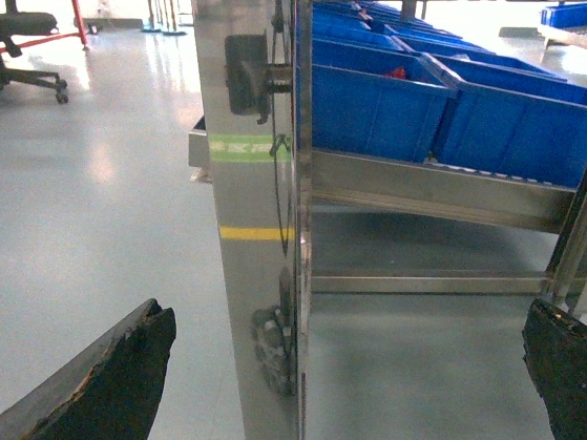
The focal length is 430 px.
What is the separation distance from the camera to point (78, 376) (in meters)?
0.073

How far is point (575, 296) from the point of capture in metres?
0.837

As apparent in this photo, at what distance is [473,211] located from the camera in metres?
0.880

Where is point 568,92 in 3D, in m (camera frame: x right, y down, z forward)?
(0.721, -0.335, 1.071)

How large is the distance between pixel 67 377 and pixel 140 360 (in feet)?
0.050

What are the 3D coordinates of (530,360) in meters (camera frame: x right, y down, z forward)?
(0.056, 0.033, 0.097)

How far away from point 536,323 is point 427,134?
2.637ft

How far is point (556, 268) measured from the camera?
0.884 meters

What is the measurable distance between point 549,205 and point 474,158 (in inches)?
7.45

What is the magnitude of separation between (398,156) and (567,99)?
576 mm

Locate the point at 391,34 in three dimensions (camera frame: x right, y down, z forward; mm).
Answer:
(388, -744, 1663)

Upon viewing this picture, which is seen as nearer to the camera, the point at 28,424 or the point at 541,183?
the point at 28,424

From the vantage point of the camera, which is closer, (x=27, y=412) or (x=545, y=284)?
(x=27, y=412)

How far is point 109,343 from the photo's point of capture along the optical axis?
0.080 meters

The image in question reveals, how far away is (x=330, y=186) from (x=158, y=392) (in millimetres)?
779

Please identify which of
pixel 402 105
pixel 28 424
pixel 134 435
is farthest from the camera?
pixel 402 105

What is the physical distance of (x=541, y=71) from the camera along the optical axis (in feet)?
4.150

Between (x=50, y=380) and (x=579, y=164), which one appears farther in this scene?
(x=579, y=164)

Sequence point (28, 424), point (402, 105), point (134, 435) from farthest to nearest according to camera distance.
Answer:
point (402, 105) > point (134, 435) > point (28, 424)

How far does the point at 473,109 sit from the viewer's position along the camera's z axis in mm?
817

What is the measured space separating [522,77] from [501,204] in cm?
44.6

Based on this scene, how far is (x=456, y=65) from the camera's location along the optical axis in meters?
1.089

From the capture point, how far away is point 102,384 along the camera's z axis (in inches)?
2.91
